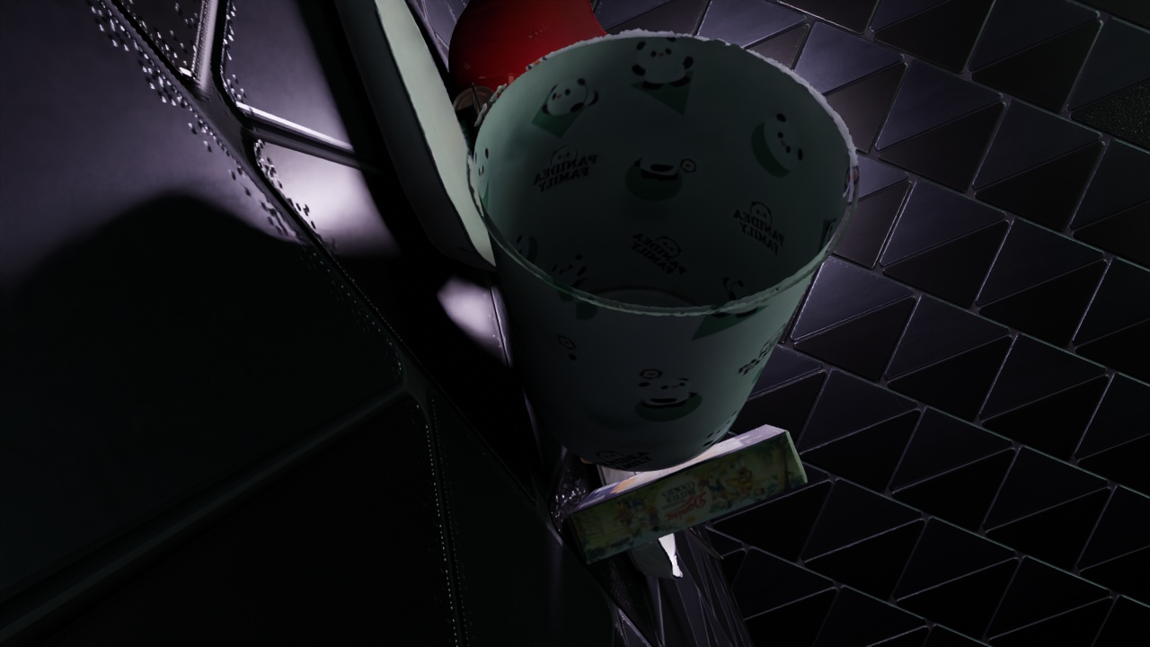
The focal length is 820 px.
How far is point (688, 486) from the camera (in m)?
0.679
